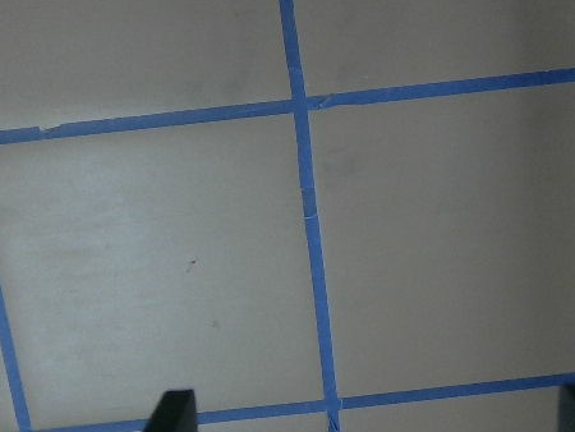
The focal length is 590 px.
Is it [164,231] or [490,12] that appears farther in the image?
[164,231]

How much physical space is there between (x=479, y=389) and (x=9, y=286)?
14.72 inches

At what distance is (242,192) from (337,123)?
3.47 inches

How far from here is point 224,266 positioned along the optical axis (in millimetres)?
459

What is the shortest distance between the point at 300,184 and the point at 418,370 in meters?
0.175

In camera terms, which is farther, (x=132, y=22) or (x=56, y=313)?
(x=56, y=313)

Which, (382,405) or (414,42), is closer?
(414,42)

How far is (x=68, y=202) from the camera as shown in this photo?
1.488ft

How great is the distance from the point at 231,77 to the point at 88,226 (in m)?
0.155

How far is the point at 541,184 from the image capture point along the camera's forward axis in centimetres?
43.7

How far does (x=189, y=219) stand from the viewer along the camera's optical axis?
0.453 metres

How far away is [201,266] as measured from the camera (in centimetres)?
46.0

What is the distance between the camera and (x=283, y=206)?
448mm

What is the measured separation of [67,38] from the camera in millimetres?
430

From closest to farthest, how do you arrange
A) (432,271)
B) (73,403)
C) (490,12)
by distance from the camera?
(490,12), (432,271), (73,403)

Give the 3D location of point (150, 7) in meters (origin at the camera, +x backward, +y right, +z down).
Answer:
(-0.423, -0.098, -0.149)

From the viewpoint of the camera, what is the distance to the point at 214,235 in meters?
0.455

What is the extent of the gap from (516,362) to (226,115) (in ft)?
0.975

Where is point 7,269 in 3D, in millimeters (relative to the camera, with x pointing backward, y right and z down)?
(-466, -211, 40)

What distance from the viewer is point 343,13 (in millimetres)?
418

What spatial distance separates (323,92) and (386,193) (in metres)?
0.089

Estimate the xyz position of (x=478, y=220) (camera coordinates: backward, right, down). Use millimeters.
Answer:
(-444, 145, 4)

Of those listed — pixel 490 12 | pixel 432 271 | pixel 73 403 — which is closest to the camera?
pixel 490 12
